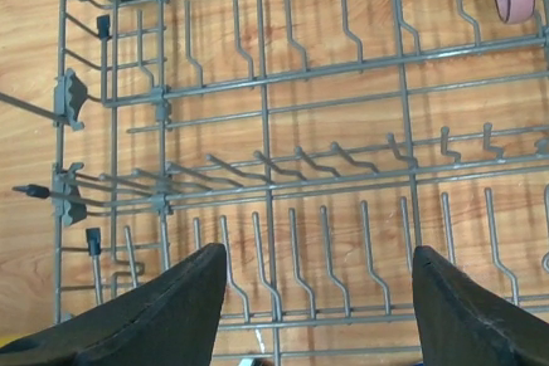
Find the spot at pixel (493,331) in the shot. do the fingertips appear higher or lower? Higher.
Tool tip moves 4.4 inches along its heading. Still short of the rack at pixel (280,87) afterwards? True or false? True.
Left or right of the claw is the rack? Left.
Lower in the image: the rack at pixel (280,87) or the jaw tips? The jaw tips.
